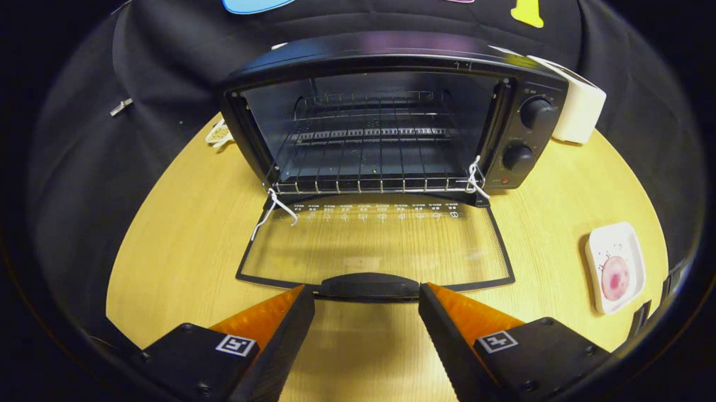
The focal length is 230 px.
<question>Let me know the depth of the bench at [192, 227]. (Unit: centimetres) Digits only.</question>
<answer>31.7</answer>
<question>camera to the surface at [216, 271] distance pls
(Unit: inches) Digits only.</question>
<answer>10.2</answer>
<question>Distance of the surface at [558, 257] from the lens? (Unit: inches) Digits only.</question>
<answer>7.7</answer>
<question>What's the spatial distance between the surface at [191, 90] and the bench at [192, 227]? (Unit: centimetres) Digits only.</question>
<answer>64.1</answer>
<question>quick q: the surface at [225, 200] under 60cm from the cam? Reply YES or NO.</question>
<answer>YES</answer>
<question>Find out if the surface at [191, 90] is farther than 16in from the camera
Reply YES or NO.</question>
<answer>YES</answer>
